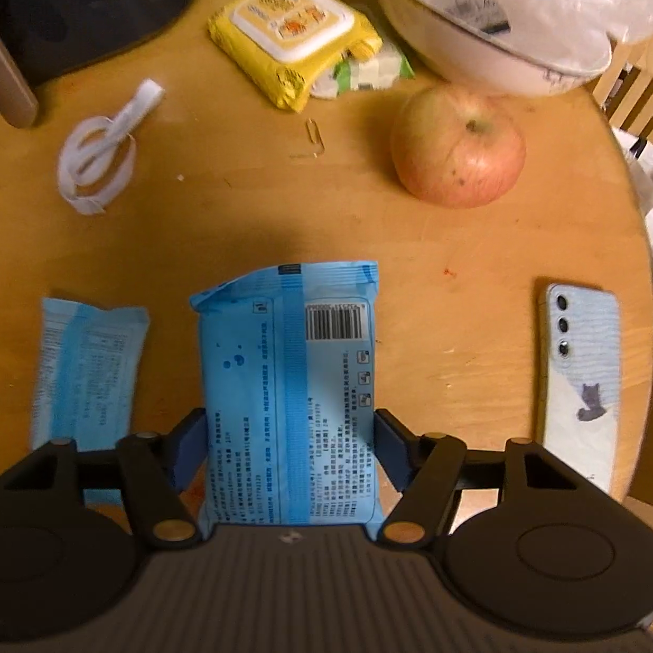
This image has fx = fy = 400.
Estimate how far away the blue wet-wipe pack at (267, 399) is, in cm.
12.0
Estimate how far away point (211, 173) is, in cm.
21.6
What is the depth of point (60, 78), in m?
0.228
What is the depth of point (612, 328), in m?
0.191
